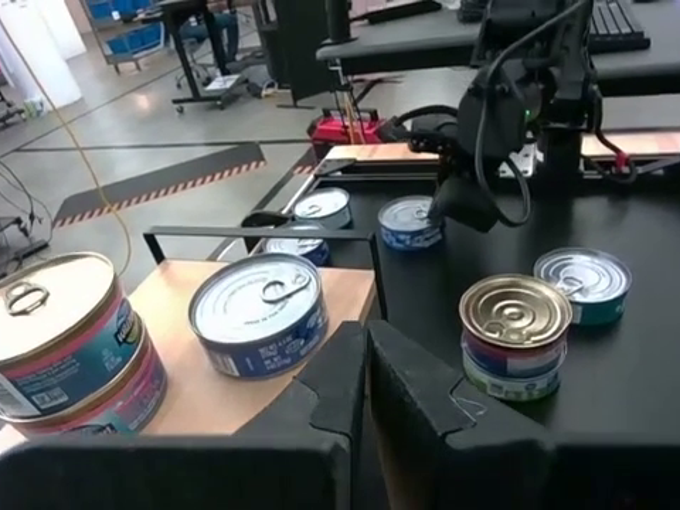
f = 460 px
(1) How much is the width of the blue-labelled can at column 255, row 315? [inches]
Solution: 3.1 inches.
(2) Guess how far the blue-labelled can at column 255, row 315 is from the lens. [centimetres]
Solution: 27.4 centimetres.
